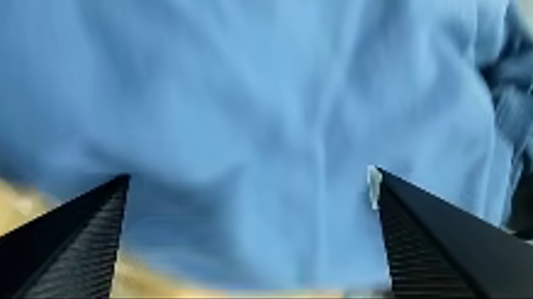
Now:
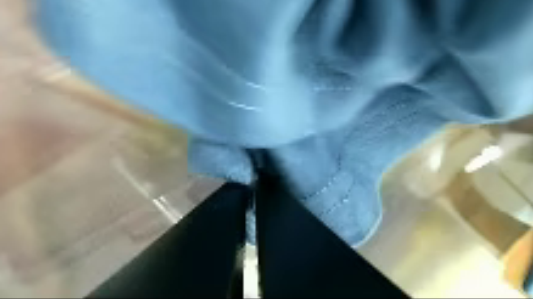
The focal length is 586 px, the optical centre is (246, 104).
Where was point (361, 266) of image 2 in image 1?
on the gripper
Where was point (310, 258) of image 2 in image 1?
on the gripper
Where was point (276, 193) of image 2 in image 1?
on the gripper
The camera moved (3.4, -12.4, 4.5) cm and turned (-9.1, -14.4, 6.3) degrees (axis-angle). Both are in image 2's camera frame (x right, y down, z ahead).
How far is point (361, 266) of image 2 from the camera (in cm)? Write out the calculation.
Match in image 1: it moves with the camera, so can't triangulate
Depth ≈ 10.7 cm
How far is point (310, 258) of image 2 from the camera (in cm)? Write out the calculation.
Match in image 1: it moves with the camera, so can't triangulate
Depth ≈ 10.9 cm
